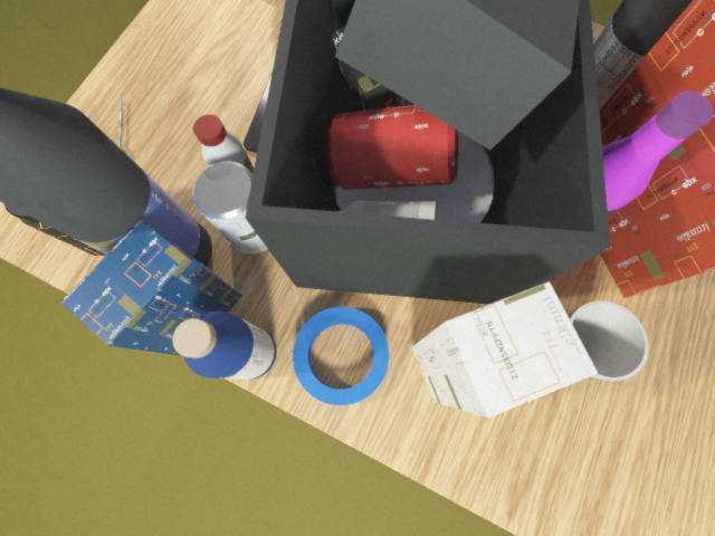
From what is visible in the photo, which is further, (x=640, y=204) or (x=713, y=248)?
(x=640, y=204)

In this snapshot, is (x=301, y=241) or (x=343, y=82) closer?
(x=301, y=241)

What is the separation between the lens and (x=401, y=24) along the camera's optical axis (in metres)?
0.285

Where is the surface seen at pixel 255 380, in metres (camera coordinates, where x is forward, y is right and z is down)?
(0.470, -0.121, 0.133)

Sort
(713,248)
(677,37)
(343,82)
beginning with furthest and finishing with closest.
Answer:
(343,82) > (713,248) > (677,37)

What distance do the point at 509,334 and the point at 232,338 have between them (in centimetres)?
22.8

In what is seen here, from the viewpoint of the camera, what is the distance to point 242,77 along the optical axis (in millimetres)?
591

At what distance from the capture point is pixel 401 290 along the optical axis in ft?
1.521

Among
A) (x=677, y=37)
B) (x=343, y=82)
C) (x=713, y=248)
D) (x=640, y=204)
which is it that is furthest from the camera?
(x=343, y=82)

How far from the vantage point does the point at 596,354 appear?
44.2cm

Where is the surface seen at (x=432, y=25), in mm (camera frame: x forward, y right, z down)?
(279, 53, -171)

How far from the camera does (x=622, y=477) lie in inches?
17.05

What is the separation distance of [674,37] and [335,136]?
11.80 inches

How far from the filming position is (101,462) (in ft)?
4.042

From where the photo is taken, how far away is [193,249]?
0.466 m

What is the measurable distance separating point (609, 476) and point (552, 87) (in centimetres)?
41.0

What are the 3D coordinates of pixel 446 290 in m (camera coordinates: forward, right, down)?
(0.443, 0.099, 0.026)

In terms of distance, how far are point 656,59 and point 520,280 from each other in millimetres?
227

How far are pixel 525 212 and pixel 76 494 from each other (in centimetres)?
150.3

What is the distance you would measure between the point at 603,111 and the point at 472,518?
1.176 m

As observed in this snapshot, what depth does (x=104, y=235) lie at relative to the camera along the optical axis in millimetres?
345

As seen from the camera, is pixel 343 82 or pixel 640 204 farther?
pixel 343 82

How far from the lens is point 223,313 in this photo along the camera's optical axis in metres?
0.368
